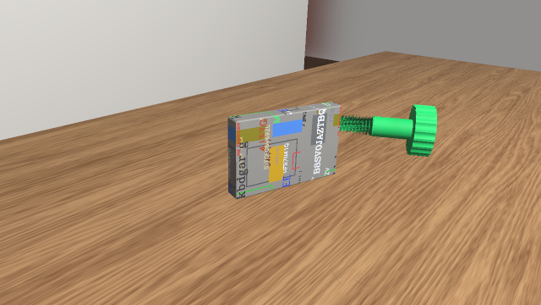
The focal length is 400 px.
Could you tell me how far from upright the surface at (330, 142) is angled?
0°.
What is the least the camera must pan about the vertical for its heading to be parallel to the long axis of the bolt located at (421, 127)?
79°.
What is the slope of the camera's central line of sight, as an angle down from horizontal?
23°.
